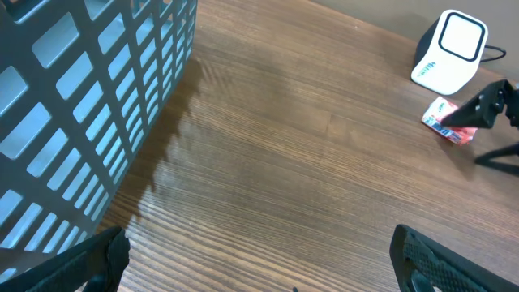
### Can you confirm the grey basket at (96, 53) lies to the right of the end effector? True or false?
False.

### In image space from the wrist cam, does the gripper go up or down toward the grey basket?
Go up to aim at the grey basket.

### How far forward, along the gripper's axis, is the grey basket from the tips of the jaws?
It's 80 millimetres.

